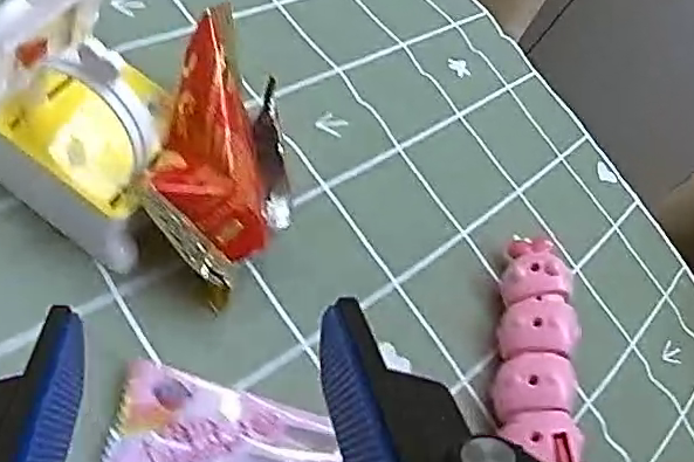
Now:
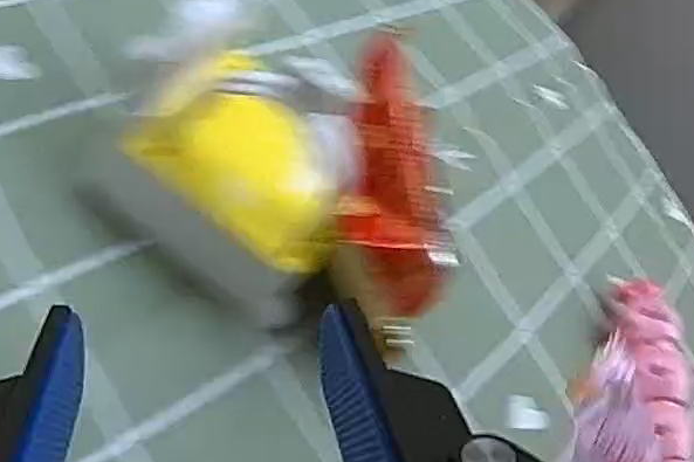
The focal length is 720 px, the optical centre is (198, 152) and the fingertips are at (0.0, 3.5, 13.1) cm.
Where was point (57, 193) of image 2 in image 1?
out of view
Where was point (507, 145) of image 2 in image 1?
[404, 115]
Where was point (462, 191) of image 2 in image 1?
[337, 156]
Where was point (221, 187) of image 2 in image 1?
[58, 150]
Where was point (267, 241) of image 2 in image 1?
[99, 194]
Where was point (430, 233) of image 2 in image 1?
[238, 183]
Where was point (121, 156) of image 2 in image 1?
out of view
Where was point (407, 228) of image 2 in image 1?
[221, 178]
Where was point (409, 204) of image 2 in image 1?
[220, 156]
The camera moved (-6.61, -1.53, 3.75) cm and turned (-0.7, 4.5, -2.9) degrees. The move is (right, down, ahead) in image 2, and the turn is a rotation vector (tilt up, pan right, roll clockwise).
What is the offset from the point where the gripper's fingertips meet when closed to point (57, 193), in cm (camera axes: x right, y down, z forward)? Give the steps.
Match in image 1: out of view, so can't triangulate
Depth ≈ 20.0 cm
Right of the camera = (x - centre x) * depth / focal length = (57 - 198) * 20.0 / 720 = -3.9 cm
Down from the camera = (y - centre y) * depth / focal length = (193 - 152) * 20.0 / 720 = 1.1 cm
From the fingertips = (right, down, depth) - fingertips = (-3.9, 1.1, 20.0) - (0.0, 3.5, 13.1) = (-3.9, -2.4, 6.9) cm
Would the fingertips close on that exact spot? no
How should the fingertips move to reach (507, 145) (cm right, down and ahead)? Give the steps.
Match in image 1: (404, 115)
Lens distortion: too large to triangulate
Depth ≈ 29.8 cm
Right of the camera ≈ 13.7 cm
Down from the camera ≈ -0.3 cm
From the fingertips = (right, down, depth) - fingertips = (13.7, -0.3, 29.8) - (0.0, 3.5, 13.1) = (13.7, -3.8, 16.7) cm
Would the fingertips close on that exact spot? no
